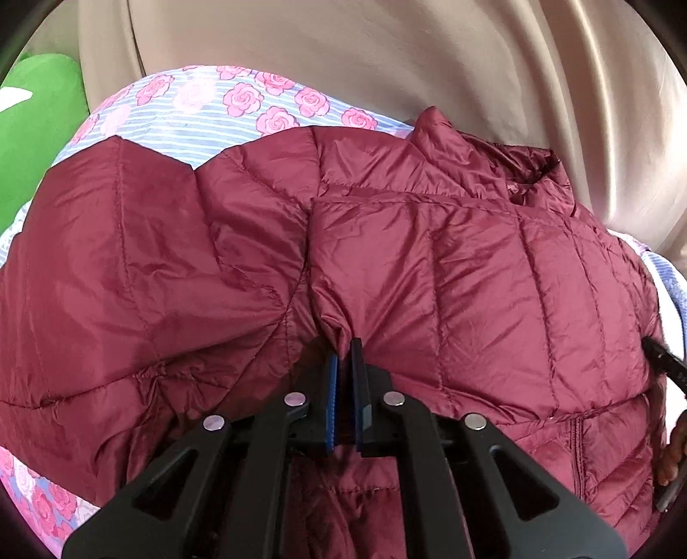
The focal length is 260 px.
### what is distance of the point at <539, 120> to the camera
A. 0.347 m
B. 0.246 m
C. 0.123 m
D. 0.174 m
D

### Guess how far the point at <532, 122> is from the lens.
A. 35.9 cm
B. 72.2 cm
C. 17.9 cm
C

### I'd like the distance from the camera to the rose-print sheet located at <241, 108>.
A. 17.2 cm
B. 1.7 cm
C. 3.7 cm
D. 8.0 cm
A

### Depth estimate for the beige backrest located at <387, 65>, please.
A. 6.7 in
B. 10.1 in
A

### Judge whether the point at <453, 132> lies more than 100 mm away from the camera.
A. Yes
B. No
A

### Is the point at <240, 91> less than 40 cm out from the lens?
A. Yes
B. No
A

